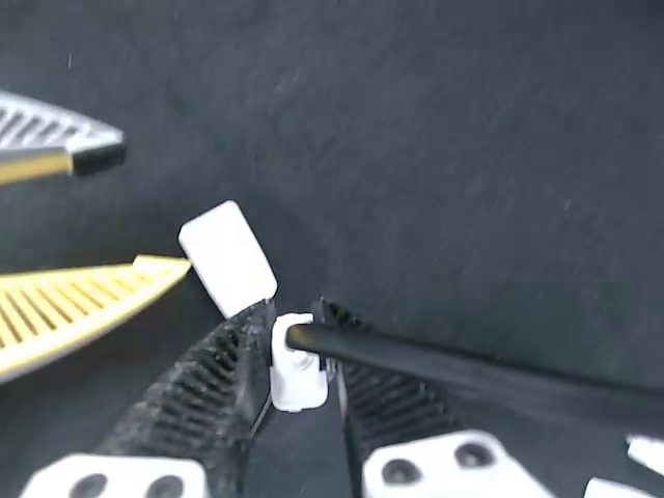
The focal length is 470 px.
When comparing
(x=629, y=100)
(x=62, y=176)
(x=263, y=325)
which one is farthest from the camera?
(x=629, y=100)

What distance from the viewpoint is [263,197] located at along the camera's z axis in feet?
0.794

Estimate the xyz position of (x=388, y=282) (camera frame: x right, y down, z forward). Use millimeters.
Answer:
(34, 22, 259)

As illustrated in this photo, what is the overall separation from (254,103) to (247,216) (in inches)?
2.26

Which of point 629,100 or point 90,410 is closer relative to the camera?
point 90,410

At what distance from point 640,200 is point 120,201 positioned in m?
0.299

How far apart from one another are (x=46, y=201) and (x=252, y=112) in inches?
4.17

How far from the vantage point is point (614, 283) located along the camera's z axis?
0.949 ft

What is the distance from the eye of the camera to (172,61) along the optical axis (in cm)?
23.0

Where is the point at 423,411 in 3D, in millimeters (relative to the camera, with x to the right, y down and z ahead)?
(18, 31, 88)

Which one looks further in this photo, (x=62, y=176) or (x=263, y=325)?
(x=62, y=176)

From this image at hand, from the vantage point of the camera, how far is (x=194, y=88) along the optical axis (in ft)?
0.763

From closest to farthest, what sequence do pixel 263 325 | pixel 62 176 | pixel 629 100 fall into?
pixel 263 325, pixel 62 176, pixel 629 100

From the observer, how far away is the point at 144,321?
0.764 feet

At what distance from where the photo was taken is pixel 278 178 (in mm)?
243

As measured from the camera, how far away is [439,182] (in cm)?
26.2

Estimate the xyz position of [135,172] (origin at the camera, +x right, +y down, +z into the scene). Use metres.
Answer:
(-0.092, -0.034, 0.229)

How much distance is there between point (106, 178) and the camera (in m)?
0.226

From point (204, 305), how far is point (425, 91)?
164 mm

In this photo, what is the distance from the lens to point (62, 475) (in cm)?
7.1

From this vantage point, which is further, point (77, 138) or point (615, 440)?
point (615, 440)

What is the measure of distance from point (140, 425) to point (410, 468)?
0.153ft

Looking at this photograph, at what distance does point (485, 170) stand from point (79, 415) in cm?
24.7
